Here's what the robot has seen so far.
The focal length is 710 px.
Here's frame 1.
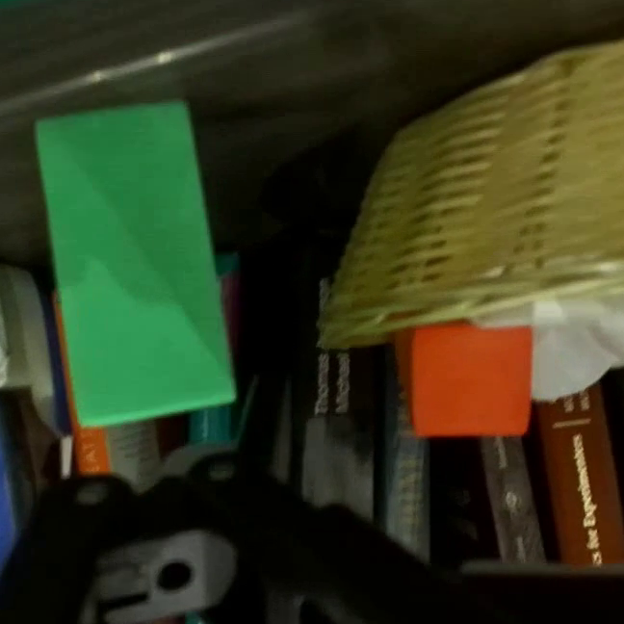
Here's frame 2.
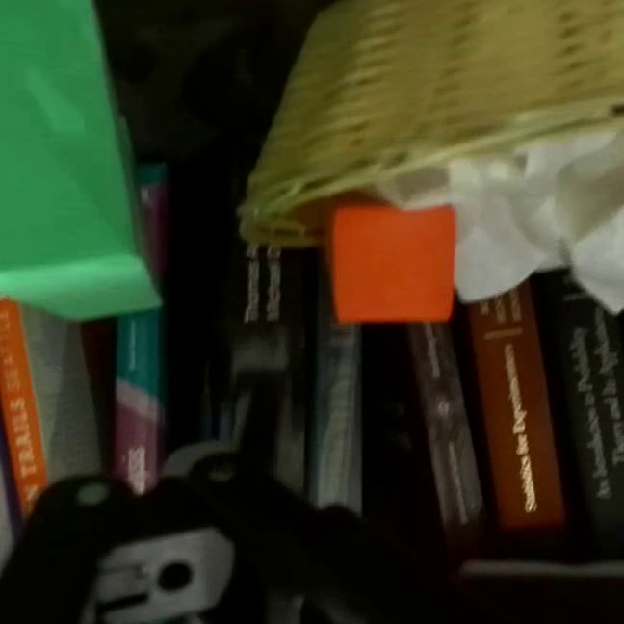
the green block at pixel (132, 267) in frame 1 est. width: 4 cm
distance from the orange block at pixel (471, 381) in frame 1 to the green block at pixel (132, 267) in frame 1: 10 cm
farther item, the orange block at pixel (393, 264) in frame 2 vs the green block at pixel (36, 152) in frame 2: the orange block
